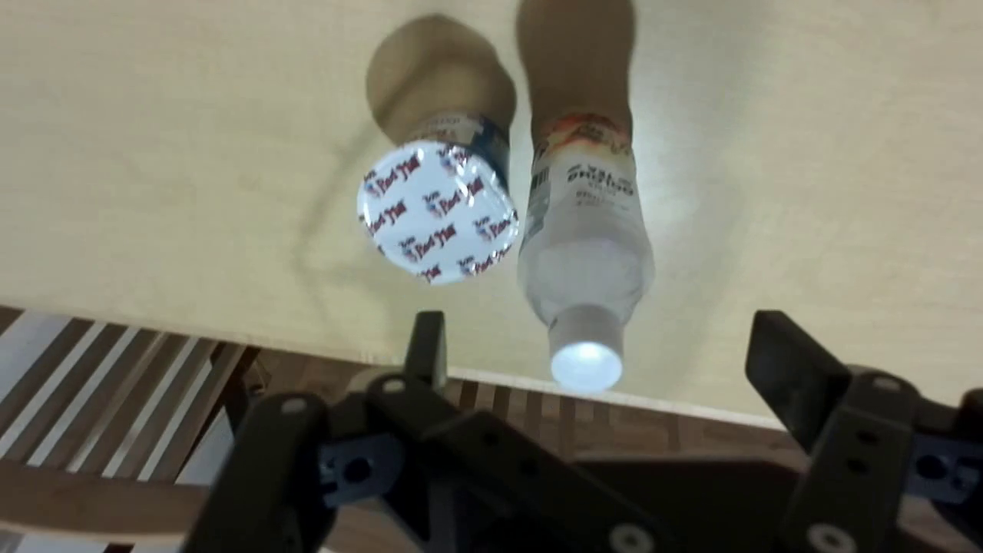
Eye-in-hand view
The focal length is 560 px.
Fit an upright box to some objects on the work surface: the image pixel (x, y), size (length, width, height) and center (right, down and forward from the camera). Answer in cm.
clear plastic bottle: [586, 262], [5.5, 4.5, 20.9], [4.9, -3.8, 30.1] cm
foil-lidded cup: [438, 206], [9.1, 8.9, 8.6], [-2.8, -6.3, 37.2] cm

